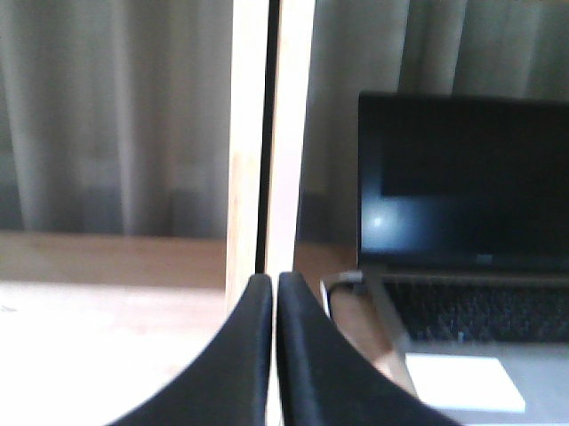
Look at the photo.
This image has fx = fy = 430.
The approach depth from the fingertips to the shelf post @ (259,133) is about 5.4 in.
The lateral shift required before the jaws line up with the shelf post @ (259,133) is 0.2 in left.
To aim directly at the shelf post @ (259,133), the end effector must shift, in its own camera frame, up.
